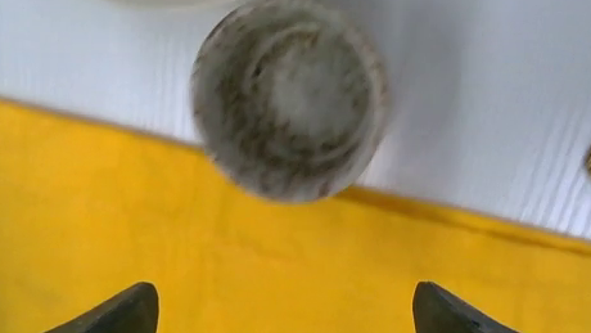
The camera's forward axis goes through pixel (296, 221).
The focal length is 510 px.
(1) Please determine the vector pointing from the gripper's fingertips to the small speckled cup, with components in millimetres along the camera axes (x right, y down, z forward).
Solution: 1, -77, 60
